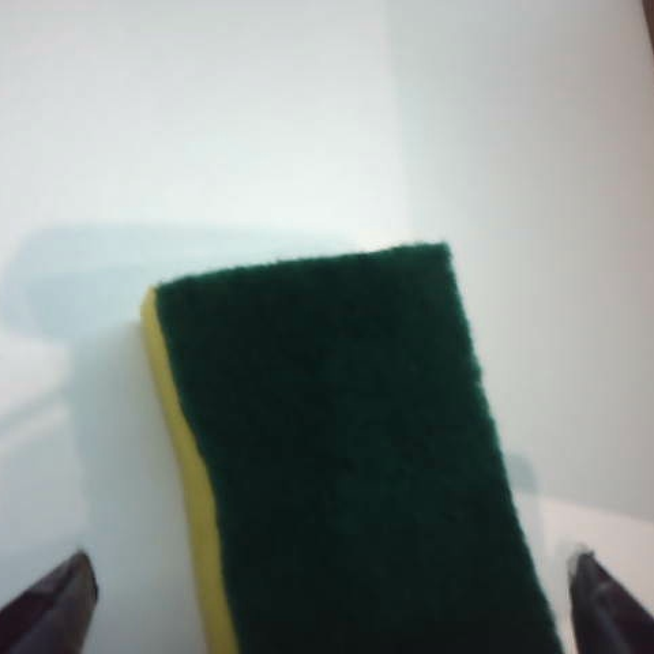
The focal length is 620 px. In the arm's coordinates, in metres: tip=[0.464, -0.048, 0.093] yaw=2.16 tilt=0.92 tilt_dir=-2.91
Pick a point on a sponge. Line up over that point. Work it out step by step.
Sponge: pixel (354, 527)
Where the gripper would land: (286, 569)
Offset right in the image ≈ 0.014 m
Offset up in the image ≈ 0.008 m
Image right, in the arm's axes = (cos(yaw), sin(yaw)) = (cos(2.16), sin(2.16)) = (-0.556, 0.831)
Image up, in the arm's axes = (-sin(yaw), cos(yaw)) = (-0.831, -0.556)
Move = offset right × image right + offset up × image up = 0.014 × (-0.556, 0.831) + 0.008 × (-0.831, -0.556) = (-0.014, 0.007) m
Target = tip + move = (0.464, -0.048) + (-0.014, 0.007) = (0.450, -0.041) m
Distance to move = √((-0.014)² + 0.007²) = 0.016 m
Lined up before moving (within 0.02 m)? 0.016 < 0.02, so yes
